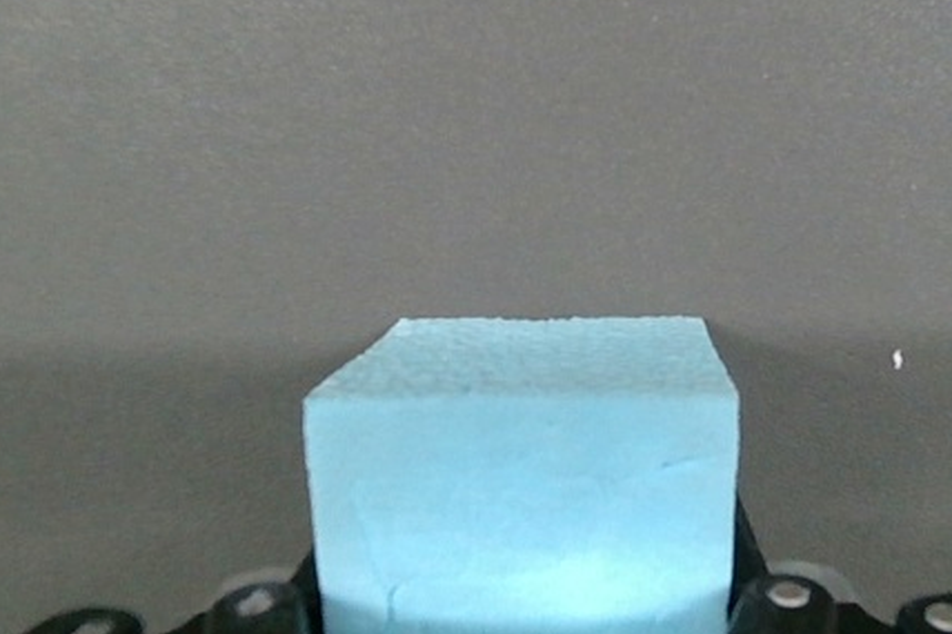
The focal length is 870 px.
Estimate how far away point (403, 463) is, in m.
0.118
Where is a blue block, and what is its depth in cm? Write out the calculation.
Location: (523, 477)
Endpoints: (316, 536), (730, 536)
Span in the image = 730 - 316 = 414 px
True span ≈ 5.7 cm
Distance = focal length * true span / span in the image = 870 * 5.7 / 414 = 12.0 cm
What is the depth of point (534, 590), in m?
0.124
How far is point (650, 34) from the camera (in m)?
0.167
